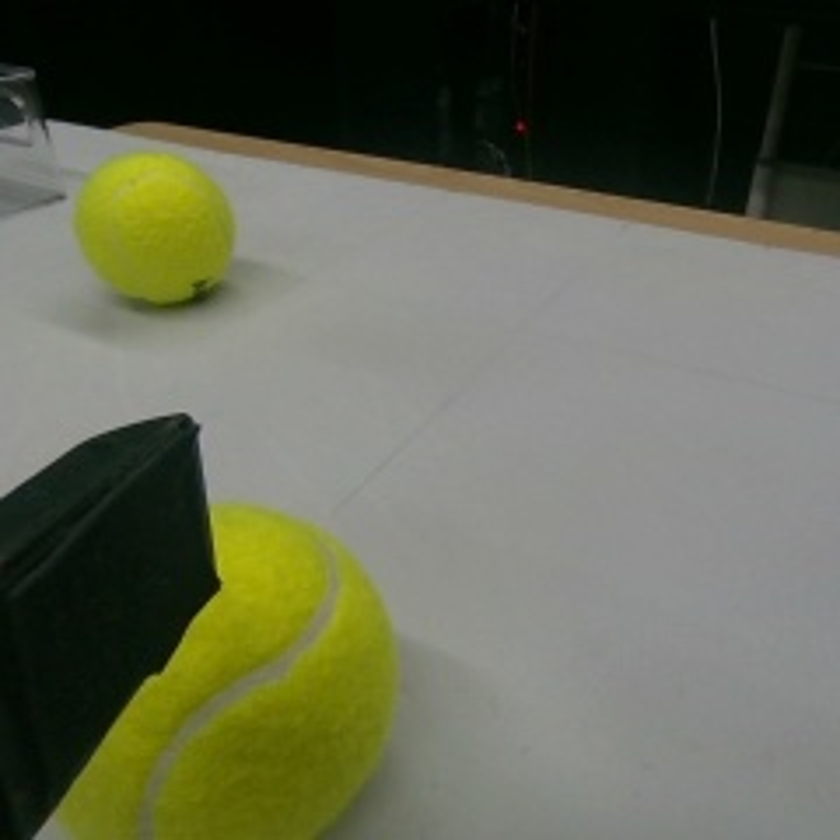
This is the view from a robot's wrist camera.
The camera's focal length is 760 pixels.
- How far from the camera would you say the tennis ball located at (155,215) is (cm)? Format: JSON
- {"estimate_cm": 31.1}
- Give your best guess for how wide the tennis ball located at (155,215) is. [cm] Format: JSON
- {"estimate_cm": 6.3}
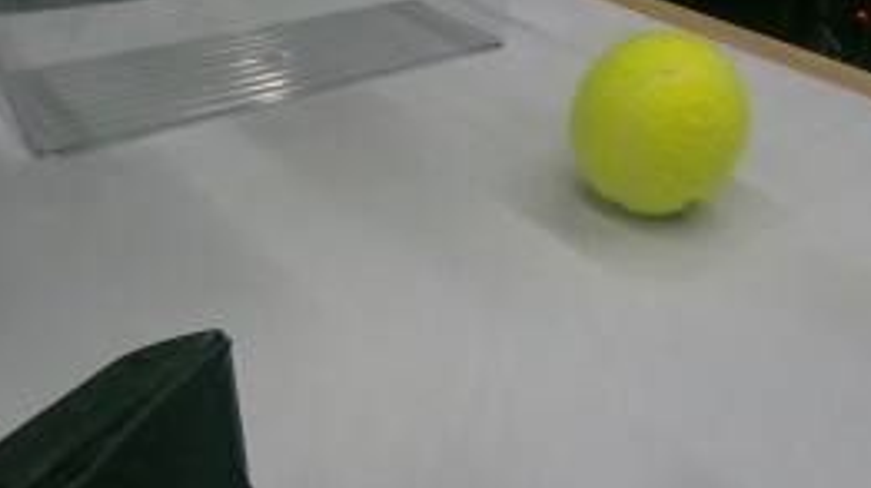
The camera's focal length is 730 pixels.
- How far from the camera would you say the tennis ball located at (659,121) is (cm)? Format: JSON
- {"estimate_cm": 24.3}
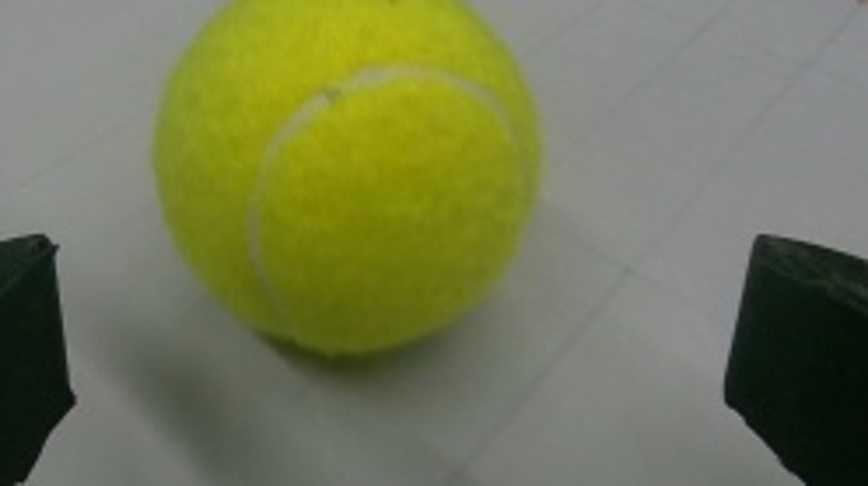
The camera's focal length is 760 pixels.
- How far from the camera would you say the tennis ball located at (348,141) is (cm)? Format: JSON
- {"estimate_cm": 10.4}
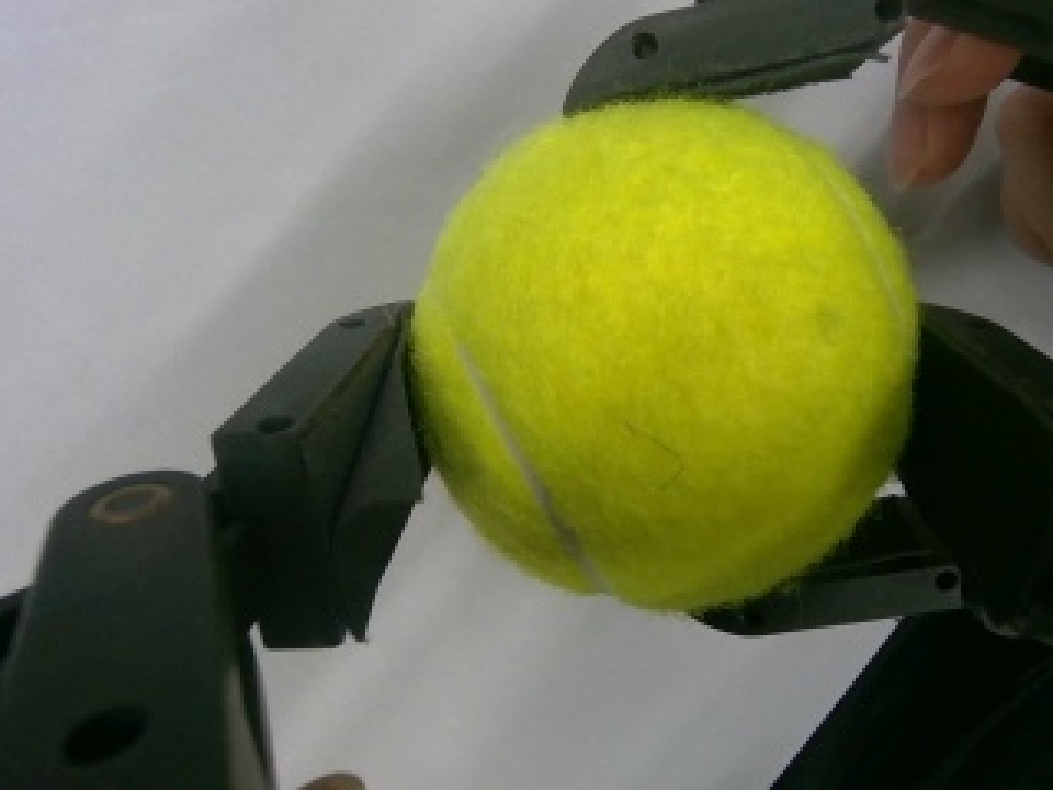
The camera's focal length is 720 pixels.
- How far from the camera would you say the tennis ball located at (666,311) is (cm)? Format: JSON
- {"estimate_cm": 7.7}
